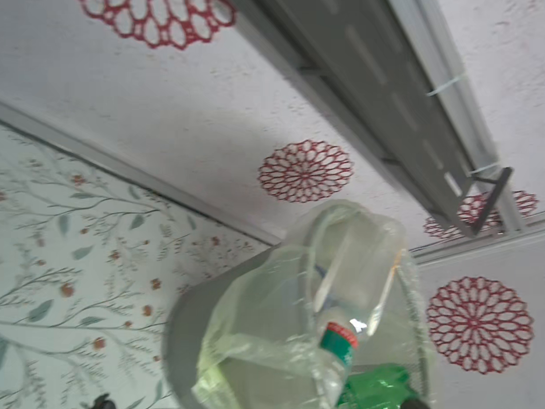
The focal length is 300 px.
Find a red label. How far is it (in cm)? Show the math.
Location: (333, 327)
Endpoints: (328, 323), (358, 343)
Size in pixels = sqrt((358 - 328)**2 + (343 - 323)**2) = 36 px
Real size ~ 3.3 cm
Depth = focal length * real size / size in pixels = 300 * 3.3 / 36 = 27.5 cm
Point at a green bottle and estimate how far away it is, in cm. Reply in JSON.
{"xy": [375, 394], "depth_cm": 34.3}
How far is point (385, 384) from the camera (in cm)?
34.6
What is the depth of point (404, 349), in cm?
42.5
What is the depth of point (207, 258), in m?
0.544
